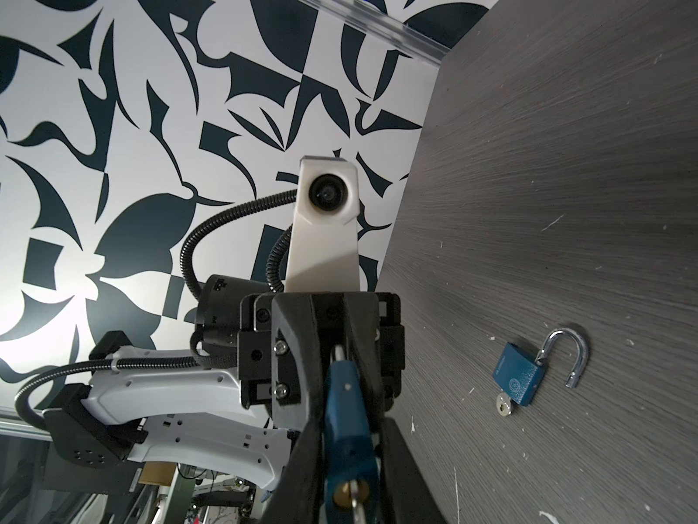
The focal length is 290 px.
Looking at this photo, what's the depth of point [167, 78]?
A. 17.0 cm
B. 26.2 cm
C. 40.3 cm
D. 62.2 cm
D

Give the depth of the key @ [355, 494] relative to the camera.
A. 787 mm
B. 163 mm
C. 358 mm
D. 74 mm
D

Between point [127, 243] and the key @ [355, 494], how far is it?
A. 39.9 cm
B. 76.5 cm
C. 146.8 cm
B

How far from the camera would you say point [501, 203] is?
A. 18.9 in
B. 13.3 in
B

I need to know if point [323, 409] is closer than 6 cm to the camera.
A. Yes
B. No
B

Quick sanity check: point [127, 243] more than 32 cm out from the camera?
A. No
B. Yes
B

